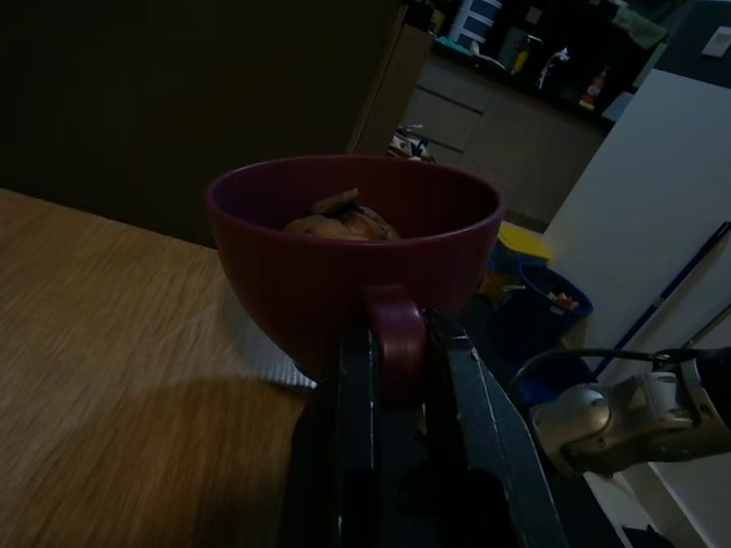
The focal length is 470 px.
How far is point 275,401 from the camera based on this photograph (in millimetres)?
207

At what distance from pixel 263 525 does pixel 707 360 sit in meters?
0.305

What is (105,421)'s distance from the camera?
0.568ft

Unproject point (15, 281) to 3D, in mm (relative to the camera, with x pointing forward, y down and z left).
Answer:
(218, 3, 163)

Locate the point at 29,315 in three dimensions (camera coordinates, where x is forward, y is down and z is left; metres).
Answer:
(0.203, 0.018, 0.146)

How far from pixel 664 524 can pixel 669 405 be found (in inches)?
41.23

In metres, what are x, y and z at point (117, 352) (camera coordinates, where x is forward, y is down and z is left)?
(0.203, 0.034, 0.107)

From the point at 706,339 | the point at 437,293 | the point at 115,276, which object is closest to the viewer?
the point at 437,293

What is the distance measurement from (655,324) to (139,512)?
1.365m

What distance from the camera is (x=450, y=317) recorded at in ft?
0.439

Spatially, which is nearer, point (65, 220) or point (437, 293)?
point (437, 293)

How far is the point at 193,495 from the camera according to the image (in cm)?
16.1

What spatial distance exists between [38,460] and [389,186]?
16.4cm

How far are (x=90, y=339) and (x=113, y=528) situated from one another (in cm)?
8.8

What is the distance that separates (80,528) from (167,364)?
74mm

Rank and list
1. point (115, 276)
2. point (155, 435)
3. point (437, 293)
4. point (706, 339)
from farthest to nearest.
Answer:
point (706, 339)
point (115, 276)
point (155, 435)
point (437, 293)

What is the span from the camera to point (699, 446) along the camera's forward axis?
12.01 inches

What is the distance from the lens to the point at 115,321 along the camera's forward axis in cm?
21.8

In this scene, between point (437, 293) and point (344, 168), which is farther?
point (344, 168)

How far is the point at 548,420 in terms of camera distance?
1.209ft

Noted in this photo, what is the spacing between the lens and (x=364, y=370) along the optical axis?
0.267 ft

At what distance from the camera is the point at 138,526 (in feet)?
0.485
